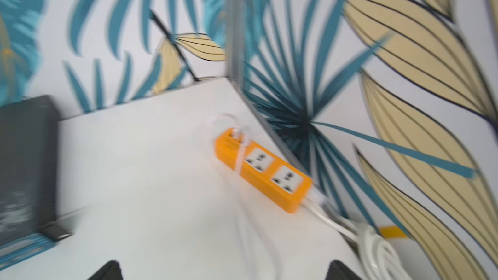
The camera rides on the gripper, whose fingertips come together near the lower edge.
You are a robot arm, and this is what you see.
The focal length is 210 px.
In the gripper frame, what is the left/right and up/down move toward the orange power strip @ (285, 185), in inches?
Right: 3.4 inches / down: 3.4 inches.
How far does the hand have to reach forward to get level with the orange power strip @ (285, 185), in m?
0.183 metres.
